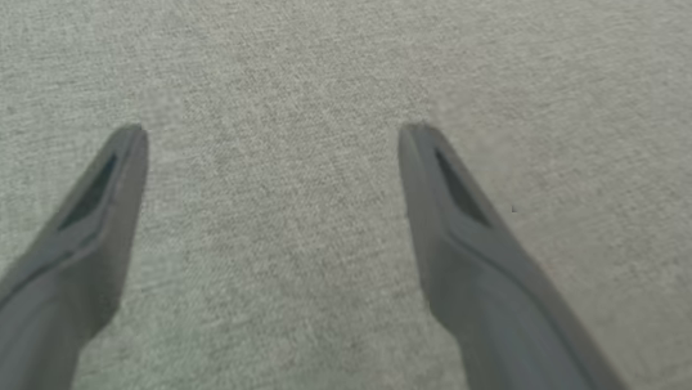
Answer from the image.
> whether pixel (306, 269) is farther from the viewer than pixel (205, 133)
No
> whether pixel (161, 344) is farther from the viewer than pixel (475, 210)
Yes
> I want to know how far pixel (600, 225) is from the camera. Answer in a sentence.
That's 18 cm.
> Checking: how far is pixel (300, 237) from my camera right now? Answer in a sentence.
Pixel (300, 237) sits about 16 cm away.
